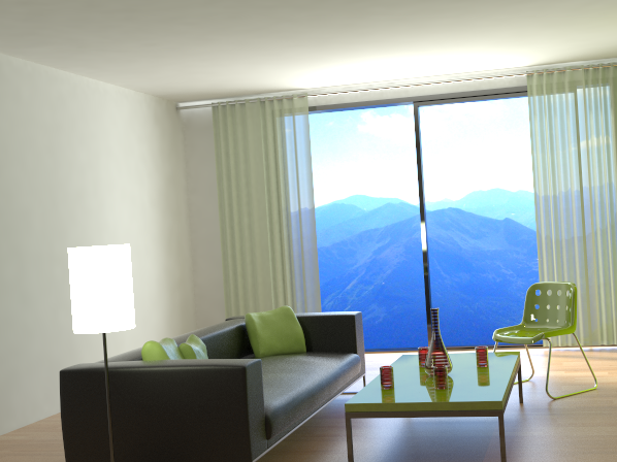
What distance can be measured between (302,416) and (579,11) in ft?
11.0

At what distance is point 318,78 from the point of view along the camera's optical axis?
842 centimetres

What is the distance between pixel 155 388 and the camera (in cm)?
455

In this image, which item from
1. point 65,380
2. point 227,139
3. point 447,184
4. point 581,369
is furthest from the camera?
point 447,184

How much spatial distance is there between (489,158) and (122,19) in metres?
9.90

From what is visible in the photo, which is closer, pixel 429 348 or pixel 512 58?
pixel 429 348

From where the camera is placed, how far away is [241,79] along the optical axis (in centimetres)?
824

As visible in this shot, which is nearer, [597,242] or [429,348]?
[429,348]

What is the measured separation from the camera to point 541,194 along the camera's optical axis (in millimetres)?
8393

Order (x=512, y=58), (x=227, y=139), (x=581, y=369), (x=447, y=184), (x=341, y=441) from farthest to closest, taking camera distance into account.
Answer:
(x=447, y=184)
(x=227, y=139)
(x=512, y=58)
(x=581, y=369)
(x=341, y=441)

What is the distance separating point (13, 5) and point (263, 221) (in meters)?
4.22

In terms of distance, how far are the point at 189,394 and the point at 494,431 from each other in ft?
6.28

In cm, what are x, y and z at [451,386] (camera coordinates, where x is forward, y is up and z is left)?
(500, -86, -79)

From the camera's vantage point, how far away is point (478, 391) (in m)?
4.80

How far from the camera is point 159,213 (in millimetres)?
8845

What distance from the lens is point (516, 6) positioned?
235 inches

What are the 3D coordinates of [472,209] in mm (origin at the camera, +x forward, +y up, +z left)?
(14828, 345, -2669)

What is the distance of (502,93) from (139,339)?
4073 millimetres

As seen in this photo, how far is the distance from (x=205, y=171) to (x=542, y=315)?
411cm

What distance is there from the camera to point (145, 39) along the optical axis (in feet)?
20.9

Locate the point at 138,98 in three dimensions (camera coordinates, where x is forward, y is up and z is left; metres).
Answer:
(8.58, 1.23, 1.57)

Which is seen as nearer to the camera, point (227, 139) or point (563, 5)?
point (563, 5)

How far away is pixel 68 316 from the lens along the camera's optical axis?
7183 mm
